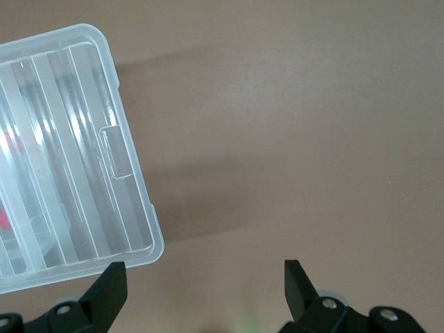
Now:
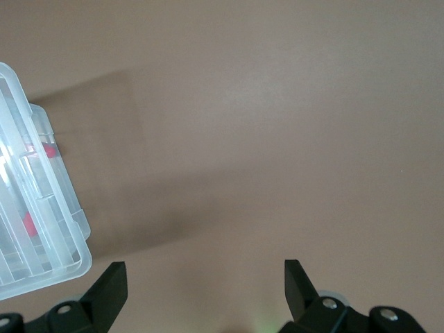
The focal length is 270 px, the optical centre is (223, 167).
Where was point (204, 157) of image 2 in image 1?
[191, 157]
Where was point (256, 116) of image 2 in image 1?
[246, 118]
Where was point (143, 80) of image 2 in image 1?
[133, 75]
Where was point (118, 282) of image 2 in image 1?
on the gripper
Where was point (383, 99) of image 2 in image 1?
[376, 109]
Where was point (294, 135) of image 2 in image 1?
[284, 140]
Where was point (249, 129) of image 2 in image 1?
[238, 131]
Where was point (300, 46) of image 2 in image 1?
[295, 49]
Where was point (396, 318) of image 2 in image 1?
on the gripper
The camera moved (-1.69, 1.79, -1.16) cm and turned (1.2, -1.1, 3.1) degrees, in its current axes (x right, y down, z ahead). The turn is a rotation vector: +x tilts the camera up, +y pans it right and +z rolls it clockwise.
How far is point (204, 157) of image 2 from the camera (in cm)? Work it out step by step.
In image 1: (191, 157)
Lens distortion: small
Corrected for the turn = (191, 157) rotated by (-1.2, 1.1, -3.1) degrees = (196, 164)
Shift in x = 196 - 204 = -8 px, too small to triangulate
Estimated depth ≈ 62.9 cm
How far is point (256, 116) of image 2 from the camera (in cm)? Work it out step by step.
In image 1: (246, 118)
Lens distortion: small
Corrected for the turn = (246, 118) rotated by (-1.2, 1.1, -3.1) degrees = (249, 122)
Shift in x = 249 - 256 = -7 px, too small to triangulate
Estimated depth ≈ 61.1 cm
